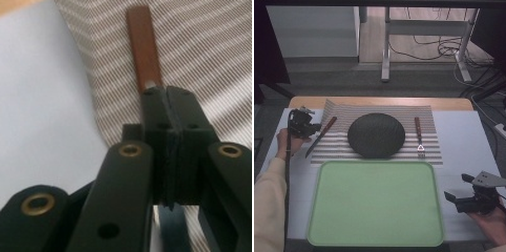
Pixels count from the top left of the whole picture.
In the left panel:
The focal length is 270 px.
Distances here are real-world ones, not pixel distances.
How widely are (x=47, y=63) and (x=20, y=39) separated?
0.090 feet

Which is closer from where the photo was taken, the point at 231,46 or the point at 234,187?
the point at 234,187

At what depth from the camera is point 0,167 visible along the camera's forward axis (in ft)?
0.49

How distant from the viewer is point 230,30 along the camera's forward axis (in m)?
0.17

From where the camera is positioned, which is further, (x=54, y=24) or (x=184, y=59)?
(x=54, y=24)

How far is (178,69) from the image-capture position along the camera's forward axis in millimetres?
162

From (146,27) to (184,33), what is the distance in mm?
24

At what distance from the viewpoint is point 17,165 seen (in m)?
0.15

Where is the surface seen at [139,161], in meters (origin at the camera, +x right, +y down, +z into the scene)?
(0.004, 0.010, 0.075)

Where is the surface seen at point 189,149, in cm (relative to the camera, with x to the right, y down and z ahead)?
(2.0, 0.7, 8.4)

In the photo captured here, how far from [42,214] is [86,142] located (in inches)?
3.50

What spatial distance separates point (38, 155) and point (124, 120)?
0.05 m

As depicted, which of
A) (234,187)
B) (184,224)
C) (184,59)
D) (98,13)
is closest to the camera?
(234,187)

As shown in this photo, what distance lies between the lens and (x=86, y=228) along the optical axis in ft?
0.18

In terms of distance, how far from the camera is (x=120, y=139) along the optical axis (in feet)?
0.48

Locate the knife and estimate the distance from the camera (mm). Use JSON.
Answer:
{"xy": [144, 47], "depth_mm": 164}

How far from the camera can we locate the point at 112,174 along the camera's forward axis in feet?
0.23

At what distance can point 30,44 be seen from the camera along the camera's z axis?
7.11 inches
